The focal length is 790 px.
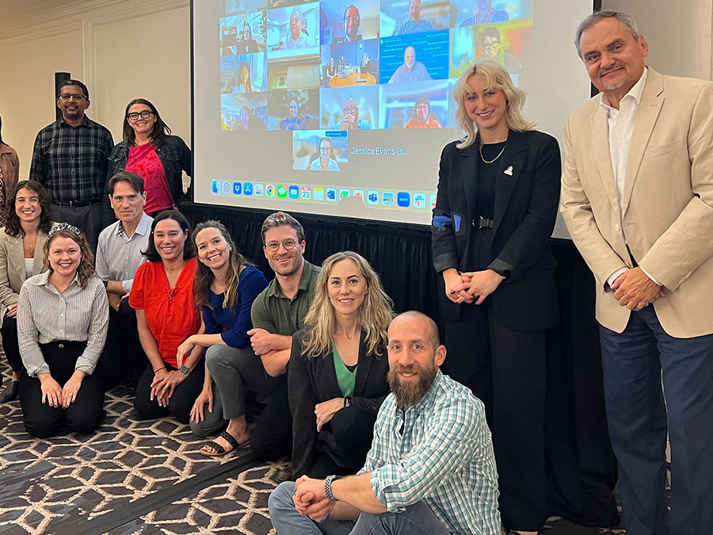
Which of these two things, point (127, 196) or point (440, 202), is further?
point (127, 196)

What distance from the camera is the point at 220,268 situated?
3.63 m

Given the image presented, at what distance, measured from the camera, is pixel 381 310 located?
292 centimetres

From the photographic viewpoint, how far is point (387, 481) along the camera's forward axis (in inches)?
79.3

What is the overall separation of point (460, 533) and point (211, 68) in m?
3.27

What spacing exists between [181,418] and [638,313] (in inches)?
89.0

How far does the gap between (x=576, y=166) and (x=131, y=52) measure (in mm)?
4340

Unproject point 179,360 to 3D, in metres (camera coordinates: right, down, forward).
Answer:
(-0.85, 0.45, 3.75)

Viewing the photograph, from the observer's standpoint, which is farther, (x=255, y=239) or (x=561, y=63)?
(x=255, y=239)

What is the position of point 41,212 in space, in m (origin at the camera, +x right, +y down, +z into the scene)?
(-1.80, -0.31, 4.40)

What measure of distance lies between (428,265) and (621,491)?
1.31 meters

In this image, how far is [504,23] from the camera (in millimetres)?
3209

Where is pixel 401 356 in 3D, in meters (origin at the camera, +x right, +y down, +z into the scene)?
(0.12, 0.25, 2.19)

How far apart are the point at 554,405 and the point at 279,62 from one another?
2263mm

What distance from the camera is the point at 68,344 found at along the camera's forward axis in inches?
149

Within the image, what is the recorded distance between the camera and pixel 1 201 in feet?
15.8

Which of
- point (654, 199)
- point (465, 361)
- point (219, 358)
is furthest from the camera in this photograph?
point (219, 358)

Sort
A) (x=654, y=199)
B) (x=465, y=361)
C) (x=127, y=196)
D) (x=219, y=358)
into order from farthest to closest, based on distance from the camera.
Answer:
(x=127, y=196)
(x=219, y=358)
(x=465, y=361)
(x=654, y=199)

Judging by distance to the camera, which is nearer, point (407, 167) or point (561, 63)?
point (561, 63)

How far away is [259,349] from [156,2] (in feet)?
11.3

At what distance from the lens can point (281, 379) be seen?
11.1 ft

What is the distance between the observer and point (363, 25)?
373 cm

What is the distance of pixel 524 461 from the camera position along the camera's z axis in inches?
108
